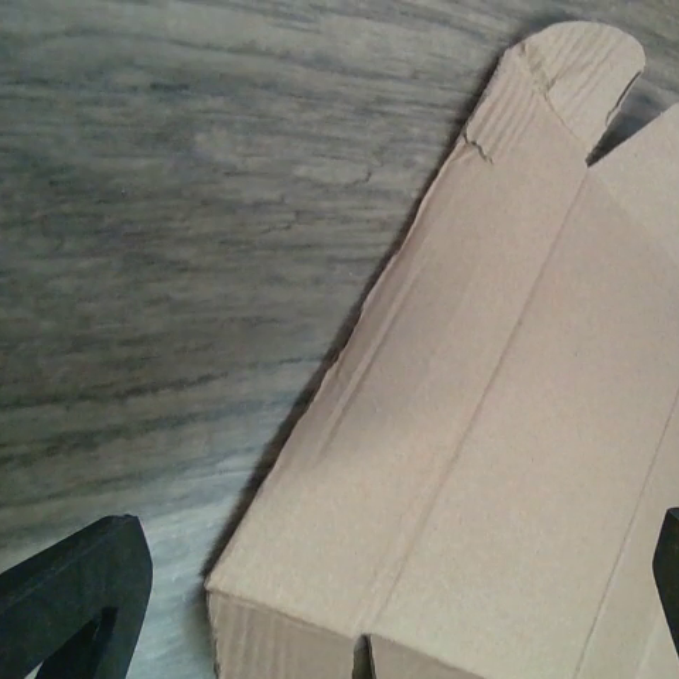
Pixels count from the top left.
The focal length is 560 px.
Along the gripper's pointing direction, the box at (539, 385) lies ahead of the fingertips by 9.5 centimetres.
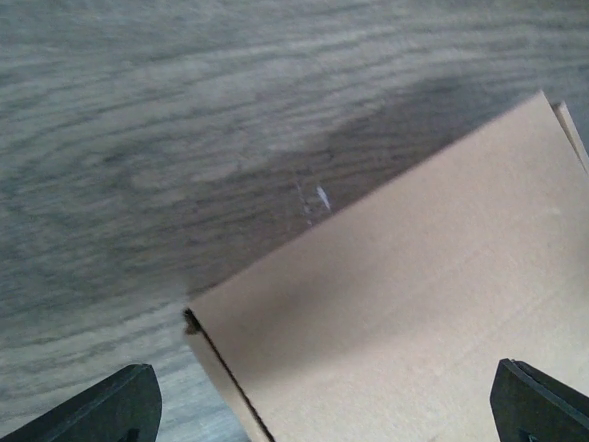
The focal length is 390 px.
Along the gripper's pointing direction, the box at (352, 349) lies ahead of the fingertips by 3.9 centimetres.
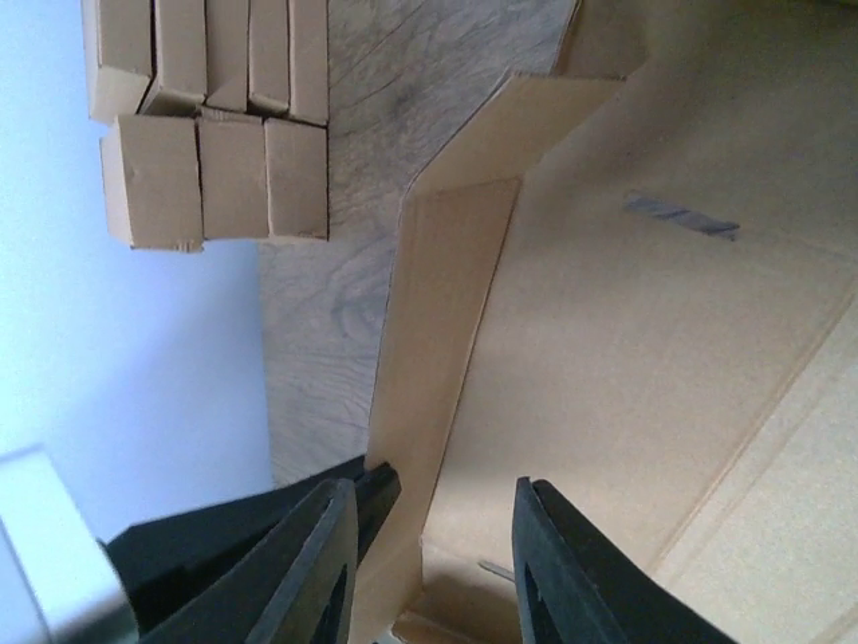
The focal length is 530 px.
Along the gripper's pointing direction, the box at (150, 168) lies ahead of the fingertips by 31.1 centimetres.
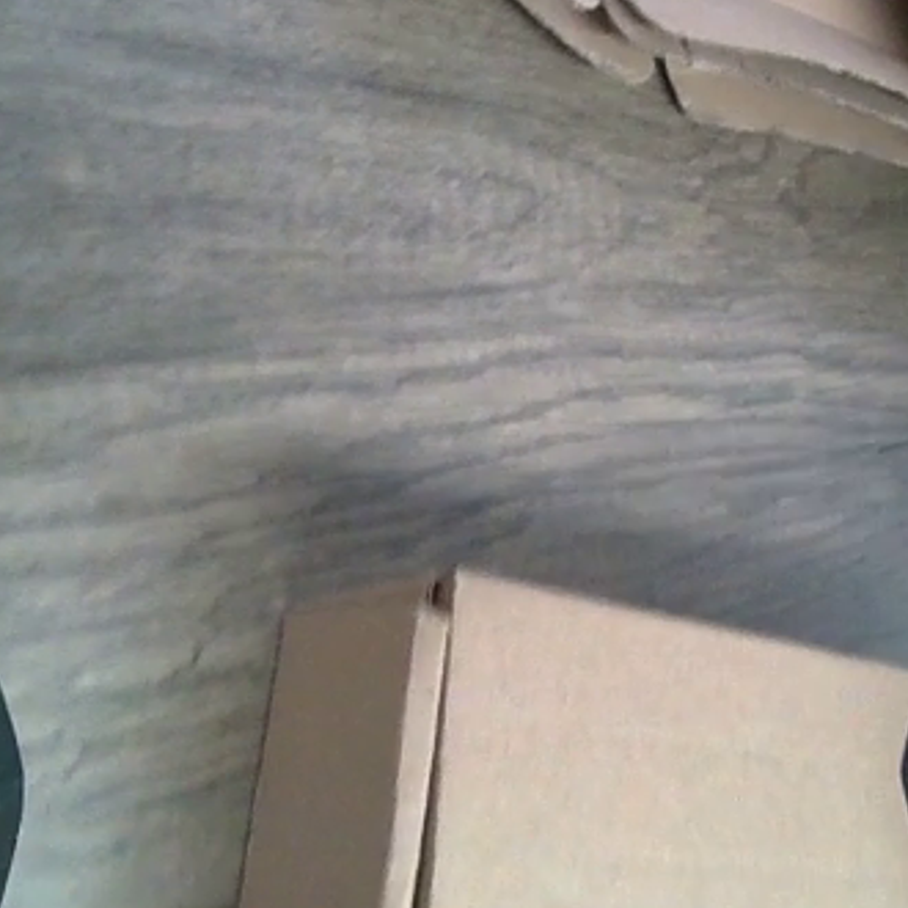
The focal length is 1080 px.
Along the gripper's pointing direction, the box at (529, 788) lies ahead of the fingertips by 5.4 centimetres.
